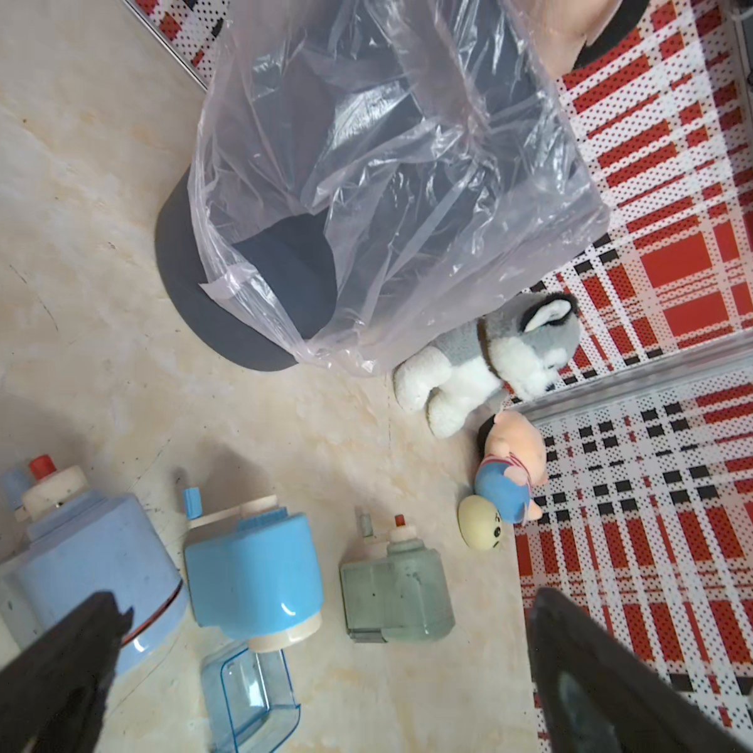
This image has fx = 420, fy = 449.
Are my fingertips within 600mm of the pale green sharpener at column 393, row 589? Answer: Yes.
Need to know: does aligning with the pale blue sharpener at column 255, row 578 require a leftward move of the jaws? Answer: Yes.
how far ahead of the gripper tips is the pale blue sharpener at column 255, row 578 along its axis Answer: Around 109mm.
